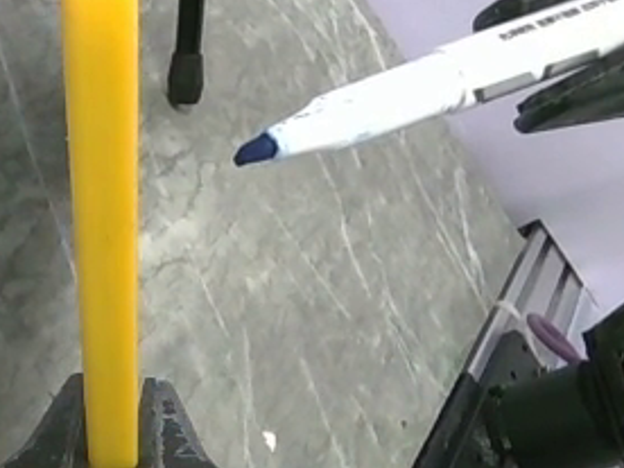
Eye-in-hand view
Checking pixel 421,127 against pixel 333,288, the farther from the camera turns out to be pixel 421,127.
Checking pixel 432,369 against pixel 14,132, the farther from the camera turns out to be pixel 432,369.
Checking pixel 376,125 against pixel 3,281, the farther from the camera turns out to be pixel 3,281.
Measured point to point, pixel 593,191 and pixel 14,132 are 55.4 centimeters apart.
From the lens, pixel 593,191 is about 78.2 centimeters away.
